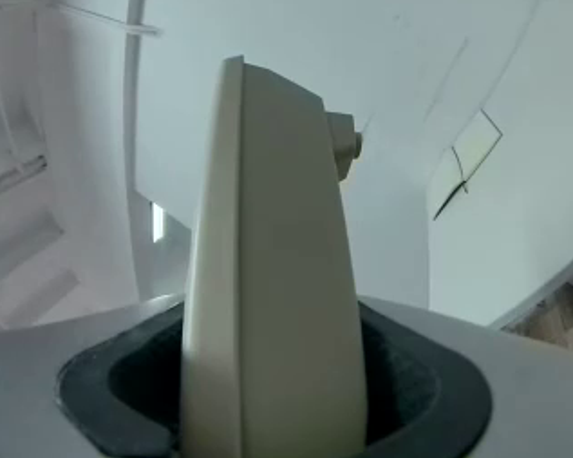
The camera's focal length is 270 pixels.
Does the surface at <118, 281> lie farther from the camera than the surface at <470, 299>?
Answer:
yes
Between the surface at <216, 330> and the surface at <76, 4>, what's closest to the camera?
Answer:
the surface at <216, 330>
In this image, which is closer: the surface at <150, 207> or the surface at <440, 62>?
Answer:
the surface at <440, 62>
